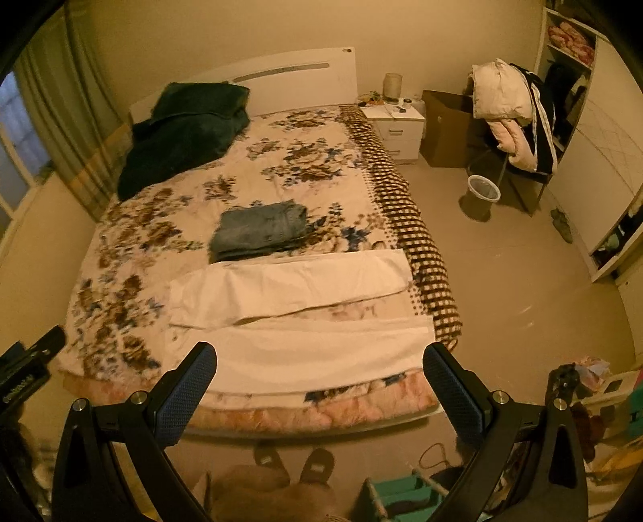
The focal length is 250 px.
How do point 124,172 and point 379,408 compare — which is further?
point 124,172

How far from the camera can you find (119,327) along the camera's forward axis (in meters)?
0.723

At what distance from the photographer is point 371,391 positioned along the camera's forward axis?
563 millimetres

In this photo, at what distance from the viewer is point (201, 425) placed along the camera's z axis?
1.894 feet

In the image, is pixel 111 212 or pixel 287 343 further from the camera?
pixel 111 212

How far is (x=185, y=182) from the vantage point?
3.596 ft

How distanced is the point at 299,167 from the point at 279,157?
14.4 centimetres

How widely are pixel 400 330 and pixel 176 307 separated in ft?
2.249

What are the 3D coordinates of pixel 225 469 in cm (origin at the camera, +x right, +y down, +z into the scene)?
(-39.9, 89.1, 81.8)

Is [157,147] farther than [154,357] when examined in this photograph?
Yes

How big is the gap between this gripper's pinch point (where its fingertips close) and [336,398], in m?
0.524

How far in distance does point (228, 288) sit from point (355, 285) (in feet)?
1.228

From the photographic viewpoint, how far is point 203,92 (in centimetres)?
115.0

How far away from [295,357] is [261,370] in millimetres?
97

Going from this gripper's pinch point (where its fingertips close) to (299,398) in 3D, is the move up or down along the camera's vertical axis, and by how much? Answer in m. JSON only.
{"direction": "down", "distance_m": 0.285}

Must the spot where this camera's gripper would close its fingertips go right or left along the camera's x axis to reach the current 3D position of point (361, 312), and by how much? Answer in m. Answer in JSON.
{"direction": "right", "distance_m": 0.125}

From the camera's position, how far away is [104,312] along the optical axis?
763 mm

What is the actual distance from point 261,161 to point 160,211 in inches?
21.29

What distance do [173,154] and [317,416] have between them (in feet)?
4.565

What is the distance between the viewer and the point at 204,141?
110.9 centimetres

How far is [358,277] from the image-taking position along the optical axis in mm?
702

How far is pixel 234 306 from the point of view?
0.700 metres

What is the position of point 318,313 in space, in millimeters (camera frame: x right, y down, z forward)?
(12, 113, 671)

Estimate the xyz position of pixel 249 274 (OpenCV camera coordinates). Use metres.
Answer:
(-0.193, 0.008, 0.741)

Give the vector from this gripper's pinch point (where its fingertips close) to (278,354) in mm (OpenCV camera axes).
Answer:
(-94, 180, 501)
